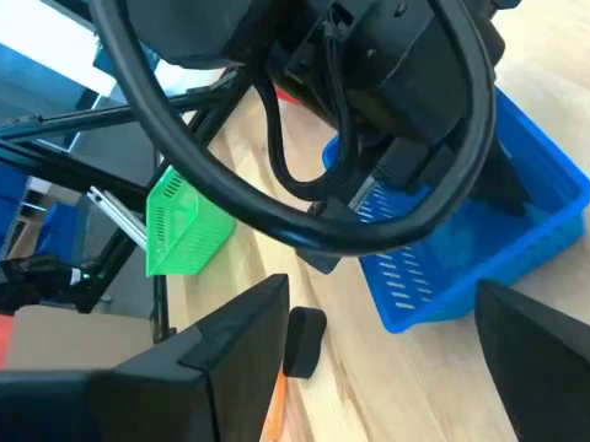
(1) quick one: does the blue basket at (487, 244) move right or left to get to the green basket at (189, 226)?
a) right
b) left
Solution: b
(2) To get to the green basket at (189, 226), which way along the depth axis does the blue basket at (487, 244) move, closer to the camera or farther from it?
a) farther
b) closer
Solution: a
